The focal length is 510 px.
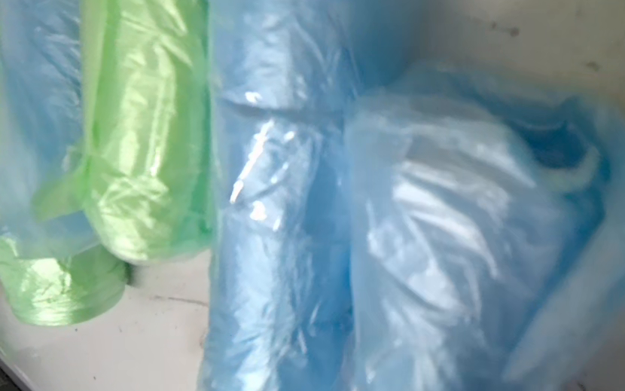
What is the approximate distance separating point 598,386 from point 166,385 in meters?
0.172

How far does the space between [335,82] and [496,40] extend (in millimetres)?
30

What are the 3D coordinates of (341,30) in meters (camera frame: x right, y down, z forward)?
(0.005, -0.024, 0.078)

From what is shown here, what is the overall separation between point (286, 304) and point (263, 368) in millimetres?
13

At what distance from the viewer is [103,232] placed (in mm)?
128

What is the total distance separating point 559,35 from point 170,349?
0.179m

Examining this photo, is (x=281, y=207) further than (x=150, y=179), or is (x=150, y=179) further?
(x=150, y=179)

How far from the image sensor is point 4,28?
15.6 cm

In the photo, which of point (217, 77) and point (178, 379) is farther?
point (178, 379)

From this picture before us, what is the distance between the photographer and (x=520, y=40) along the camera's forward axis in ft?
0.266

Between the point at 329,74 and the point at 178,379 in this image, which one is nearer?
the point at 329,74

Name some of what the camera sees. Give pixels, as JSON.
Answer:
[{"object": "blue roll", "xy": [455, 258]}]

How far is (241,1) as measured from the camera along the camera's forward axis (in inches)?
3.33

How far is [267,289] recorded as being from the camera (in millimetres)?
93

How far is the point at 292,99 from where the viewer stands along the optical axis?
0.273ft

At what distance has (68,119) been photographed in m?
0.150

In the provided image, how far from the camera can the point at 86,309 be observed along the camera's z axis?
21.0 centimetres

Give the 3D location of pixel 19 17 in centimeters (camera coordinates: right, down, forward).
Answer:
(-7.0, -4.2, 15.0)
